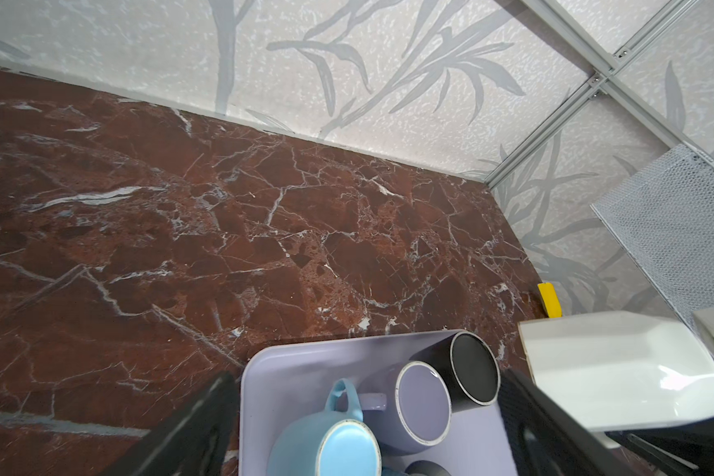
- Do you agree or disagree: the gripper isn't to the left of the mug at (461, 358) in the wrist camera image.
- Disagree
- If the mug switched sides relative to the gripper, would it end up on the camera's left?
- Yes
